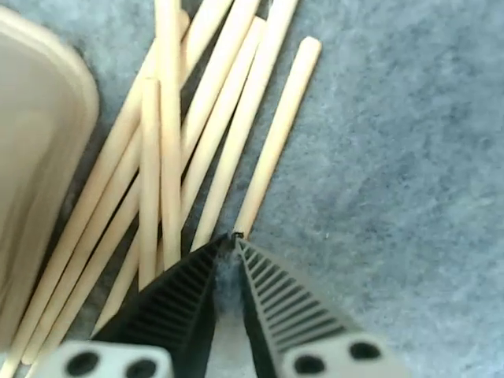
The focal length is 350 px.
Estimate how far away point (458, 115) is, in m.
0.11
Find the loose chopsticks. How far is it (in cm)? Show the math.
Location: (272, 150)
Opposite edges: (239, 231), (314, 38)
Size in the image = √((314 − 239)² + (231 − 38)²) = 207 px
Real size ≈ 6.8 cm
Depth = focal length × real size / size in the image = 350 × 6.8 / 207 = 11.5 cm
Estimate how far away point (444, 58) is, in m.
0.10
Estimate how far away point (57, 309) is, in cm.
14.2
